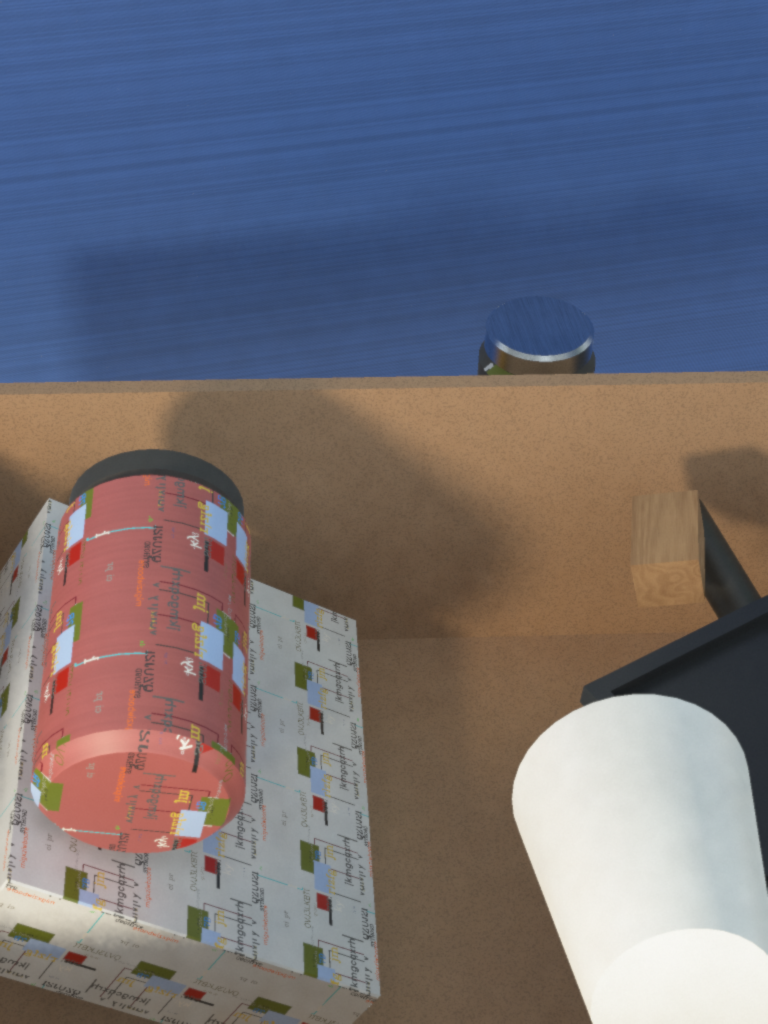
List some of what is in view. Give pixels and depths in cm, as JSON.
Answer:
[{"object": "block", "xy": [667, 549], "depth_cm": 87.1}, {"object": "jar", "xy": [146, 656], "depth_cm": 74.1}]

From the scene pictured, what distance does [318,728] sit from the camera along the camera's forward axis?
895 millimetres

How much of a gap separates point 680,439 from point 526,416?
7.8 cm

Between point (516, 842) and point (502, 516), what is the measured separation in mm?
162

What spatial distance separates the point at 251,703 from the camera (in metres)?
0.882

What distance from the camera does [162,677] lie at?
0.736m

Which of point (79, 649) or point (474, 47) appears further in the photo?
point (474, 47)

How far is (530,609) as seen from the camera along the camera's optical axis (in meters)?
1.019

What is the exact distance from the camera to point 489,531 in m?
0.980

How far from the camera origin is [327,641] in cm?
94.3

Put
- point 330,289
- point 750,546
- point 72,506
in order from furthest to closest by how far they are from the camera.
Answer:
1. point 330,289
2. point 750,546
3. point 72,506

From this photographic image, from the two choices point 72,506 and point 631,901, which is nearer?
point 631,901

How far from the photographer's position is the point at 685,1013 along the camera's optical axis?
2.135 ft

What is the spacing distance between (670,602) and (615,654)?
0.146 metres

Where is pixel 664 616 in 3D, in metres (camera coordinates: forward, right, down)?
(1.028, 0.148, 0.055)

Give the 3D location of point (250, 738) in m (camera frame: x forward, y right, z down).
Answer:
(0.866, -0.059, 0.101)

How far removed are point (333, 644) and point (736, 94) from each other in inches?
17.45

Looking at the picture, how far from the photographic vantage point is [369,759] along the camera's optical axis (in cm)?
96.4
